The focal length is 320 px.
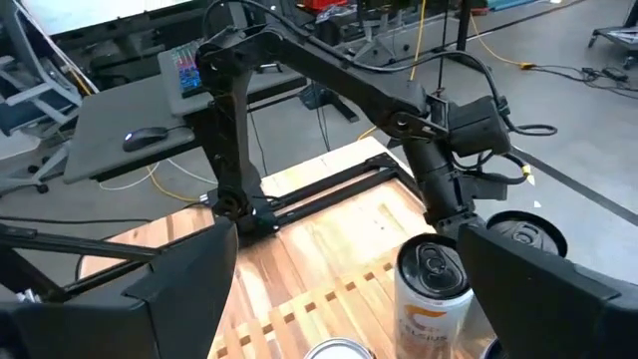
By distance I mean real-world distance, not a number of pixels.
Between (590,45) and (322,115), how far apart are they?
8.758 ft

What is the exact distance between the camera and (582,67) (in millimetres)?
2818

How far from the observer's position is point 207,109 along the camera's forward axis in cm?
90.8

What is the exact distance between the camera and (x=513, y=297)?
8.1 cm

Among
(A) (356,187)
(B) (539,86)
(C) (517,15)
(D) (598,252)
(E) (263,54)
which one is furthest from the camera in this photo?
(C) (517,15)

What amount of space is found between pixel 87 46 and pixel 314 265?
3.231 meters

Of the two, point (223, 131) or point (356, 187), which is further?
point (356, 187)

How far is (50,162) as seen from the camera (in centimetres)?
252.1

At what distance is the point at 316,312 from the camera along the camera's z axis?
14.89 inches

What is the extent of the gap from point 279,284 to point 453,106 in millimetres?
428

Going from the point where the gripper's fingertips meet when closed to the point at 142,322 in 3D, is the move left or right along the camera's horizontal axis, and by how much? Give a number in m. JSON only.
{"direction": "left", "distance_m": 0.043}

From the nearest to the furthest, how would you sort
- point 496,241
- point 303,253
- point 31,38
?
point 496,241 < point 303,253 < point 31,38

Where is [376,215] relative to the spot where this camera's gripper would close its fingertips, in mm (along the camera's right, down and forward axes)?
(100, 61, 590)

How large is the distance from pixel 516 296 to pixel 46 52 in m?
3.025

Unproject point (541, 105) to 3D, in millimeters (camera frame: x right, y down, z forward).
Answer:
(1669, -568, 2466)

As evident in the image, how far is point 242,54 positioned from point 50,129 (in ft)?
8.749

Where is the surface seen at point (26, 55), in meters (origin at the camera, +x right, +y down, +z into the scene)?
(-1.929, -0.797, 2.064)

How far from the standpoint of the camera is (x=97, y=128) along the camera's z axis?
3.445 ft

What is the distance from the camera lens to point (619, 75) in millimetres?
2610

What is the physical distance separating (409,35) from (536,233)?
12.216 feet

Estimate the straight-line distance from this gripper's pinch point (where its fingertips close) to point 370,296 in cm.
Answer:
30.4

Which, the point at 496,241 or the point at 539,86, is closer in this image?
the point at 496,241

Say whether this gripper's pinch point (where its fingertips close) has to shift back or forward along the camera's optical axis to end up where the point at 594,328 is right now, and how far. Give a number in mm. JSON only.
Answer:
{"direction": "back", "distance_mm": 49}

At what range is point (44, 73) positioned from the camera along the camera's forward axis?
2125 millimetres

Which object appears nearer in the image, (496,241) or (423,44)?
(496,241)

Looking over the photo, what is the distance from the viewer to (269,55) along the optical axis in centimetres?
42.0

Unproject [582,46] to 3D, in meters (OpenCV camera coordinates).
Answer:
(2.498, -1.287, 3.102)
